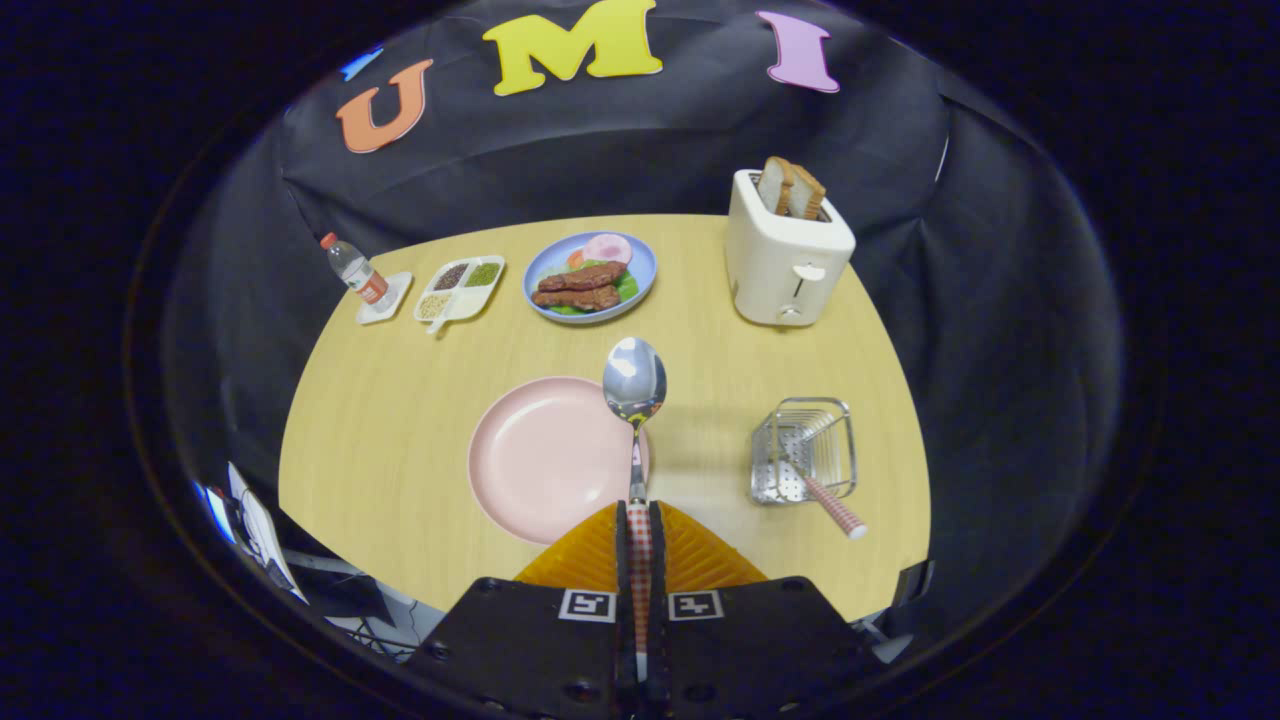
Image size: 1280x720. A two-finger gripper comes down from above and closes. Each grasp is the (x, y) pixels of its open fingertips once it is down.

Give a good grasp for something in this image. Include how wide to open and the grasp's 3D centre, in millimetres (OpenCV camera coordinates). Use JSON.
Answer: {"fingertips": [[746, 459], [788, 467]], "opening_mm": 46, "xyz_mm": [116, 106, 288]}

